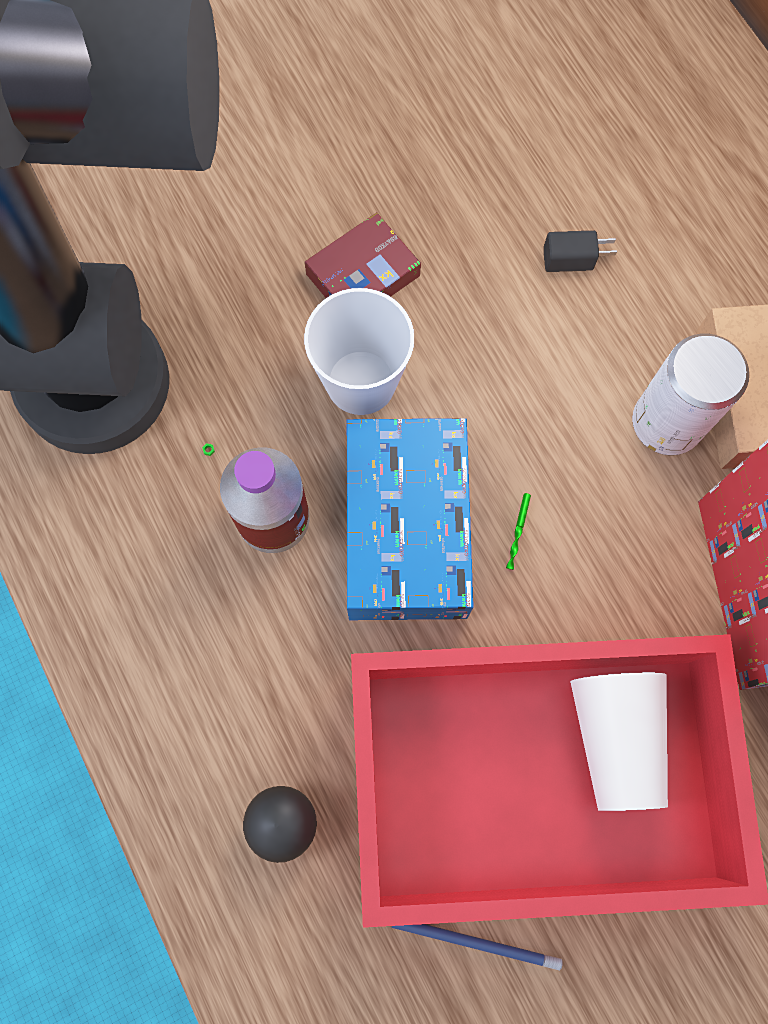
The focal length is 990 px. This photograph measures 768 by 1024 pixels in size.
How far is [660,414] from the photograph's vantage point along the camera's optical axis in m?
0.839

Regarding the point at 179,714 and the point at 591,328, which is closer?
the point at 179,714

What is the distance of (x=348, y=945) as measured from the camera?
0.793 metres

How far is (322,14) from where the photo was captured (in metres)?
1.030

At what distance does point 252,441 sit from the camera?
35.64 inches

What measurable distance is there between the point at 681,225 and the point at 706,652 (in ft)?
1.419

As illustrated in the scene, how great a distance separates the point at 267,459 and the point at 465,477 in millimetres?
176

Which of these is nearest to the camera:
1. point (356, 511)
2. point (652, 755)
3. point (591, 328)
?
point (652, 755)

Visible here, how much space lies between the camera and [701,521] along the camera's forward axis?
0.887 m

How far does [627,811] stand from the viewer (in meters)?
0.818

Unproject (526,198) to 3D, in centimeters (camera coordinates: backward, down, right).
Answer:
(-97.3, -30.7, 14.0)

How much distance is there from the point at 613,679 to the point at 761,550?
5.96 inches

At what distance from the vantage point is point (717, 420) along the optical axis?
2.713ft

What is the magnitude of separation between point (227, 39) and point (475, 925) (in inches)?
34.61

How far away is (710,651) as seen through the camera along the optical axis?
30.78 inches

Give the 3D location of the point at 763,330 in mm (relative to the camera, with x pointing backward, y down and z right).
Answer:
(-886, -162, 338)

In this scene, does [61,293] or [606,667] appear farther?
[606,667]

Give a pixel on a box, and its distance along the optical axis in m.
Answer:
(364, 261), 0.925 m
